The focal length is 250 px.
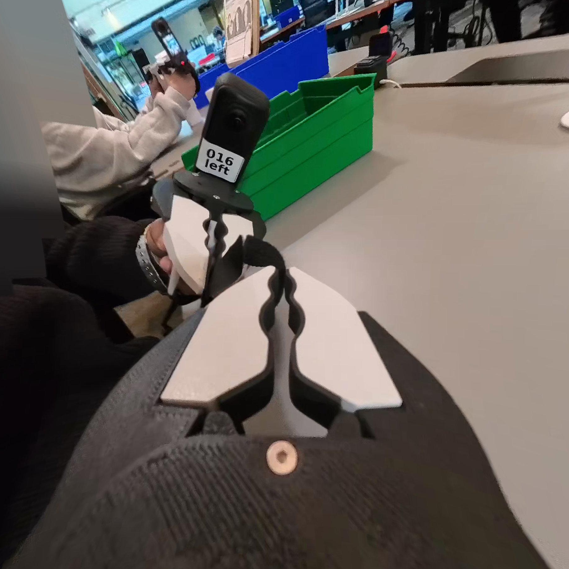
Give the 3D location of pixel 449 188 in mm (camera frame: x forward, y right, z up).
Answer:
(300, 197, 115)

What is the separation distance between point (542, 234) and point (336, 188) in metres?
0.25

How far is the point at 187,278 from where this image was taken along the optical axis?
145mm

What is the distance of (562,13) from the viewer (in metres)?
1.22

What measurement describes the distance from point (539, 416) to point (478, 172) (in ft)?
0.89

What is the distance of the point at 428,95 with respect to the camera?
0.49 meters

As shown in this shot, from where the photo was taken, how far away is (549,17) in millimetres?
1180

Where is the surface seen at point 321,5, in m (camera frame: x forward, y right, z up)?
(4.326, 0.638, 4.836)

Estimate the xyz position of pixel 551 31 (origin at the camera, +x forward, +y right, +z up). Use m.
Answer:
(1.260, 1.339, 1.268)

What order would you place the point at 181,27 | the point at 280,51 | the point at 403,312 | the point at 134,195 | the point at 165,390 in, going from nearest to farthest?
the point at 165,390
the point at 403,312
the point at 280,51
the point at 134,195
the point at 181,27

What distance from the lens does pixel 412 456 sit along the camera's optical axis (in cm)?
5.5

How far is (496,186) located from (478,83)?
1.074 feet

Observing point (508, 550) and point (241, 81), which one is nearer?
point (508, 550)

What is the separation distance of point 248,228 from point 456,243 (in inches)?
7.94

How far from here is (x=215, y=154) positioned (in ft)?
0.74

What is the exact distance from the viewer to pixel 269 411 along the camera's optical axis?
20.8cm

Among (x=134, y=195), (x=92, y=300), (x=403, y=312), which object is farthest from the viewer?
(x=134, y=195)

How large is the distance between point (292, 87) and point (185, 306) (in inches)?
28.32

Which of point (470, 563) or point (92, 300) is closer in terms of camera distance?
point (470, 563)

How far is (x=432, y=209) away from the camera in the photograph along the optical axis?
0.943 ft

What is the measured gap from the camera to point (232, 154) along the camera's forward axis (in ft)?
0.74

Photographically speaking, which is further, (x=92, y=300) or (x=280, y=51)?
(x=280, y=51)

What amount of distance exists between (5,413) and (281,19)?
15.897 ft
